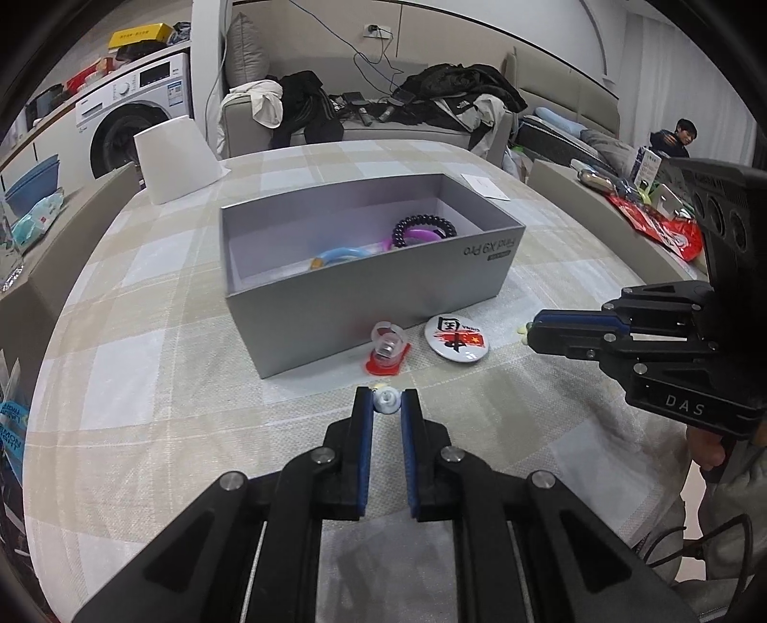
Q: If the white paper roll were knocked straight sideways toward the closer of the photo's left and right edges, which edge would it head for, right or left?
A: left
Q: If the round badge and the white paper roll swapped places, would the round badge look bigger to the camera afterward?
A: no
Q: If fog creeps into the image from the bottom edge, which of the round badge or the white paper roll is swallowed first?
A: the round badge
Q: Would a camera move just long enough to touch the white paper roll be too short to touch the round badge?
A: no
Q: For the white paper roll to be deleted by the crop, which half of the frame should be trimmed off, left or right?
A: left
